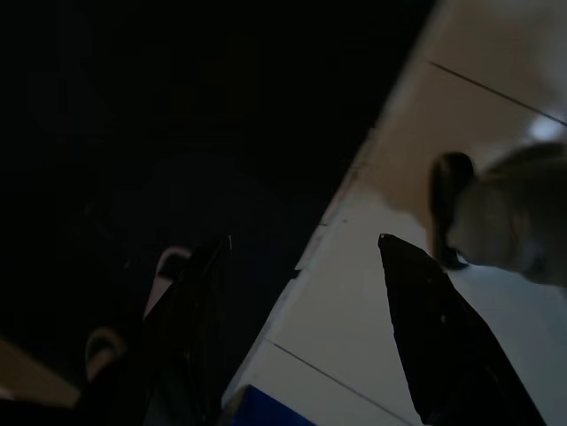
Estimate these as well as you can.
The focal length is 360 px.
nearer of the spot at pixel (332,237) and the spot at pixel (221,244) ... the spot at pixel (221,244)
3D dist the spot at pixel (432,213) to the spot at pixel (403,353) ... 56 cm
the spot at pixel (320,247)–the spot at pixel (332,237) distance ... 3 cm
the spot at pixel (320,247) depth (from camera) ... 65 cm
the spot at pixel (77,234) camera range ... 85 cm
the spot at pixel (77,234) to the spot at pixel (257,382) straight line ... 53 cm
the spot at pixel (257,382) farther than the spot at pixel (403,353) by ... 61 cm
